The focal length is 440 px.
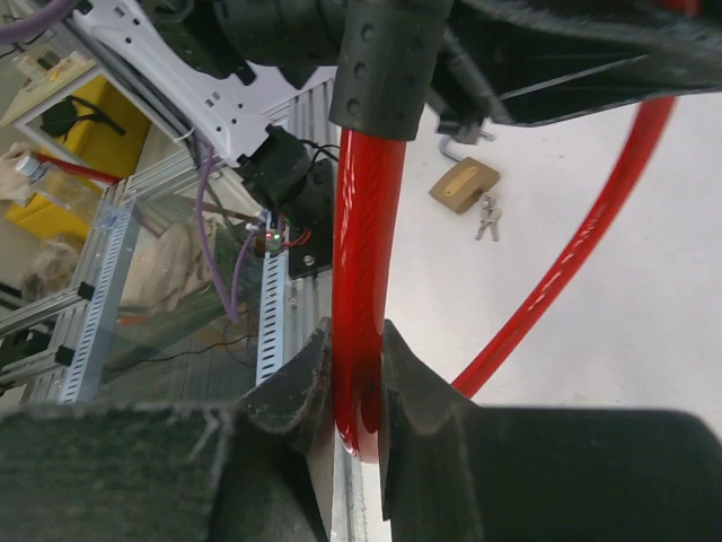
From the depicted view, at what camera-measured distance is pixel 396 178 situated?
91mm

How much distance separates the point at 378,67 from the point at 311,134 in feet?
2.216

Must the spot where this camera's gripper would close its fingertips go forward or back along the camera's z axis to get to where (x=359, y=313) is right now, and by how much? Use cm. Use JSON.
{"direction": "back", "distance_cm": 4.1}

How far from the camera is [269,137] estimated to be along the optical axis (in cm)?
49.4

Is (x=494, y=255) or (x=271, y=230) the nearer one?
(x=494, y=255)

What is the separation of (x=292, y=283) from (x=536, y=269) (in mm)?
298

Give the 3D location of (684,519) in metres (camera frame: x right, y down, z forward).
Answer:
(0.022, 0.017, 0.030)

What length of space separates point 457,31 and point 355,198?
78 millimetres

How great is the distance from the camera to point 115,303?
770 mm

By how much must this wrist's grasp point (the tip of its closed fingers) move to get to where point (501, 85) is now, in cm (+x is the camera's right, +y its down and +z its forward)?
(5.1, -8.6, 0.8)

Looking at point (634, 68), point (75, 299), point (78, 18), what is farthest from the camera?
point (75, 299)

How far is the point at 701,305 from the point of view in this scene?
1.161ft

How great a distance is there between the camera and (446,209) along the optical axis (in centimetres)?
51.9

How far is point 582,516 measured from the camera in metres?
0.030

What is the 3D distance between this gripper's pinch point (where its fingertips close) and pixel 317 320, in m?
0.382

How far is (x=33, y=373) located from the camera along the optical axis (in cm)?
71.3

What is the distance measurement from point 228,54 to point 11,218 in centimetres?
268.7

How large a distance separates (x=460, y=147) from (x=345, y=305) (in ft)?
1.634

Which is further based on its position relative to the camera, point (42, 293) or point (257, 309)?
point (42, 293)

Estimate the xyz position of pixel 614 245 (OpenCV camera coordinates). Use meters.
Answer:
(0.236, -0.027, 0.410)

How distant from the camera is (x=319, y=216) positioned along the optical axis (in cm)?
58.7

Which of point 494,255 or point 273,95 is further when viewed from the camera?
point 273,95

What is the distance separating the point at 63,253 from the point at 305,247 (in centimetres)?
223.5

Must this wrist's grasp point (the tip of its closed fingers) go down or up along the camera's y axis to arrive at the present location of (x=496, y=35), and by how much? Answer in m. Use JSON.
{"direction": "up", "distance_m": 0.097}

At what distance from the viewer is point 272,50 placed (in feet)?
0.671

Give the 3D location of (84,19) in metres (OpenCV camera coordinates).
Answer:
(-0.250, -0.228, 0.390)

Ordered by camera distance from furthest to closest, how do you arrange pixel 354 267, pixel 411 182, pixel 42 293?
1. pixel 42 293
2. pixel 411 182
3. pixel 354 267
